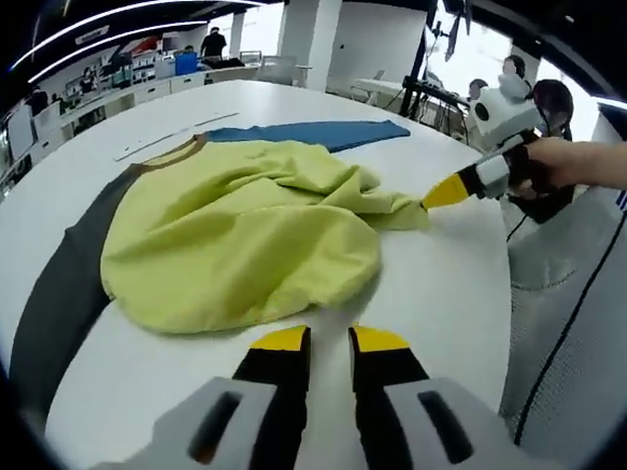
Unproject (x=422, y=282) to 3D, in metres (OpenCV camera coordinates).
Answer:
(0.088, 0.039, 0.168)

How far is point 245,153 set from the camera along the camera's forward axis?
282 millimetres

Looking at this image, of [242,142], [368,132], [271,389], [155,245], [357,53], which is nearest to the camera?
[271,389]

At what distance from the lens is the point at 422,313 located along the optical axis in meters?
0.147

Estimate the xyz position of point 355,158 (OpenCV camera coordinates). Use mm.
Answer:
(61, -113, 319)

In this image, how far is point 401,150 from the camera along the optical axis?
37.8 cm

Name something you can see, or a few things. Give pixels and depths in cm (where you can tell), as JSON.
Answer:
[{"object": "white pillar", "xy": [310, 23]}, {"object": "dark grey strip", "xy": [70, 281]}, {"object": "blue strip", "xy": [316, 132], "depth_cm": 37.7}, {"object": "garment", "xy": [242, 238], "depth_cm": 15.1}]

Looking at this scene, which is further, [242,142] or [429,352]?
[242,142]

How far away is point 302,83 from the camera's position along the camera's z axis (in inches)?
128.42

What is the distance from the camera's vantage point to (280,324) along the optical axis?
0.135 m

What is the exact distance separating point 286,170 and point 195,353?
191 millimetres

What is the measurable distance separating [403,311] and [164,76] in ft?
9.889

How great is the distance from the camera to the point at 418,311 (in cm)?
14.8

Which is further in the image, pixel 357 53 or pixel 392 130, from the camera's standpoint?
pixel 357 53

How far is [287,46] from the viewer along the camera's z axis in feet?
10.427

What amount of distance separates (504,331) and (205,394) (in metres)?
0.218

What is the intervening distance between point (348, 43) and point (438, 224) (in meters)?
5.244

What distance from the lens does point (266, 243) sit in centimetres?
14.3
